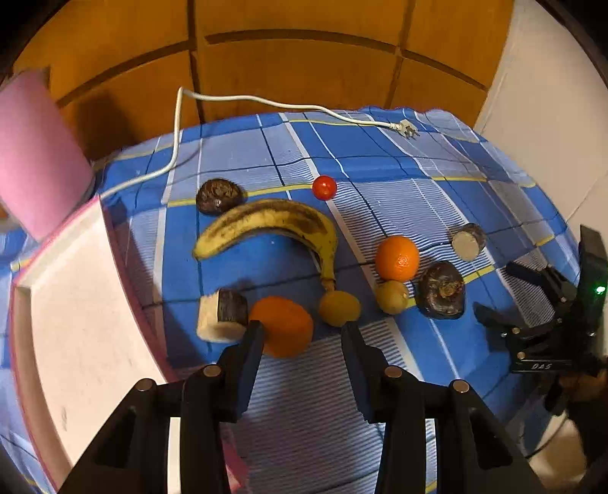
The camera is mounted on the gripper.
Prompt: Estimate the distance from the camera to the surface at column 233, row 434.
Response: 11.4 cm

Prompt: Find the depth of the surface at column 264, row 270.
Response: 18.5 cm

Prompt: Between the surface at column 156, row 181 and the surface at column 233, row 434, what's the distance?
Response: 27.6 cm

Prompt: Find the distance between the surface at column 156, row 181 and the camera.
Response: 23.3 cm

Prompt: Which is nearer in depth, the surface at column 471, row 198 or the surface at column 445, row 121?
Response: the surface at column 471, row 198

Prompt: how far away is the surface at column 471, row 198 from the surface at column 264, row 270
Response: 31.6 cm

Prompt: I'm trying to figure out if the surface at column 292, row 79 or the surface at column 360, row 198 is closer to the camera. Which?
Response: the surface at column 360, row 198

